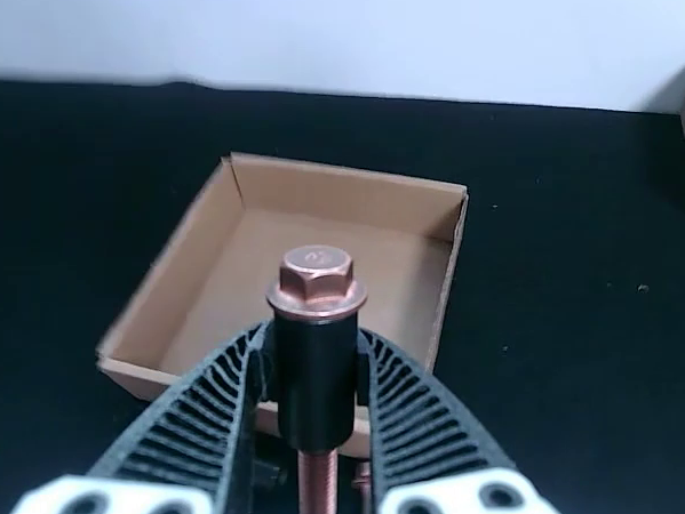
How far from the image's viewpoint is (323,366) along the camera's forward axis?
11.8cm

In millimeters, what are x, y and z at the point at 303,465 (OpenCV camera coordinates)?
(-10, 54, 136)

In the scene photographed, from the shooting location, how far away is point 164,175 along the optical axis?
40.0 centimetres

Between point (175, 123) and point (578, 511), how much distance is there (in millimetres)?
394

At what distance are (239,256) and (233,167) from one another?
5.9cm

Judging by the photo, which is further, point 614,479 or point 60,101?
point 60,101

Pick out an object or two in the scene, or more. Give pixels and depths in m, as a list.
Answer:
- black sleeve (312, 385): 0.121 m
- copper bolt (316, 282): 0.114 m

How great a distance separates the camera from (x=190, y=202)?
0.381 m

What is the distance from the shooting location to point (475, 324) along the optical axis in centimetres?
29.4

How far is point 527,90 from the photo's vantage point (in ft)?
1.312

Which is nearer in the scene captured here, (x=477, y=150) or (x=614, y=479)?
(x=614, y=479)

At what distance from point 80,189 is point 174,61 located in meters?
0.144

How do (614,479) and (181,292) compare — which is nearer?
(614,479)

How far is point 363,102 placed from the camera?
1.442 ft

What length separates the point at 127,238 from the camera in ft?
1.187

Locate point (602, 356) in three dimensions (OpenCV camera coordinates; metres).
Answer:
(0.133, 0.051, 0.273)

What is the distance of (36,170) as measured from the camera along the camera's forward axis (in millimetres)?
420

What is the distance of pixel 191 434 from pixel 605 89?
0.396 meters
